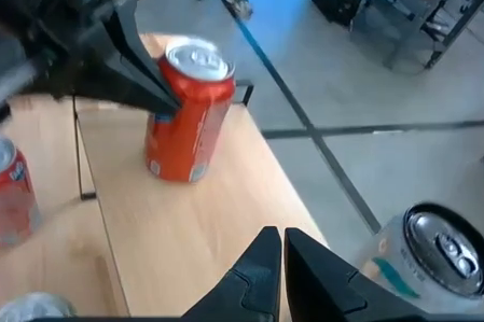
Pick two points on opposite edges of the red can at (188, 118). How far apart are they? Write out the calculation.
Physical size ≈ 12.7 cm
Edges: (177, 180), (204, 40)
Apparent size = √((204 − 177)² + (180 − 40)²) = 143 px
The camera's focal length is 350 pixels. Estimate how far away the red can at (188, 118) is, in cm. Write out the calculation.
Distance = focal length × physical size / apparent size = 350 × 12.7 / 143 = 31.1 cm
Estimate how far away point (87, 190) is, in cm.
47.0
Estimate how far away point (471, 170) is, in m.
2.41
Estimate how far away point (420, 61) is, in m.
3.35
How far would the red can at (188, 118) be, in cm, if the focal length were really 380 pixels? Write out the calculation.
Distance = focal length × physical size / apparent size = 380 × 12.7 / 143 = 33.7 cm
